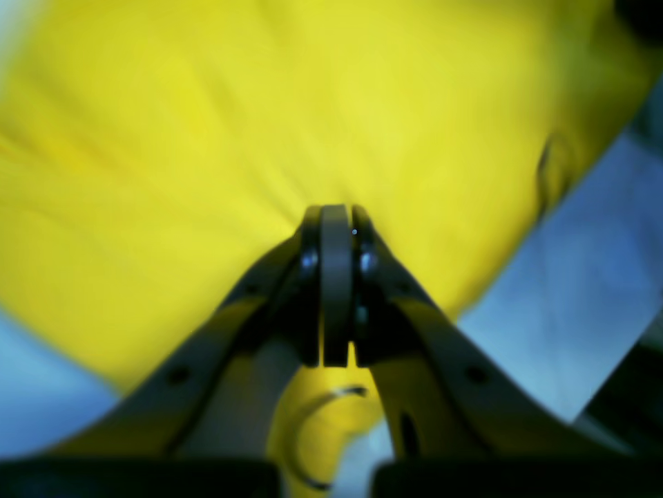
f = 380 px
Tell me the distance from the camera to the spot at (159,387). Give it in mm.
60 mm
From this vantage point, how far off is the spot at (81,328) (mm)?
176 mm
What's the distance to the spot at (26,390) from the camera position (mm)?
179 mm
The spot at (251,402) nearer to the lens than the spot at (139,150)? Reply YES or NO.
YES
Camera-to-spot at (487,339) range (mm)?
183 mm
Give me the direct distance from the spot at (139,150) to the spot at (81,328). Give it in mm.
88 mm
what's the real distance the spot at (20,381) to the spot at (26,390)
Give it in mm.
5 mm
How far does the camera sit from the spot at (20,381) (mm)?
179 mm
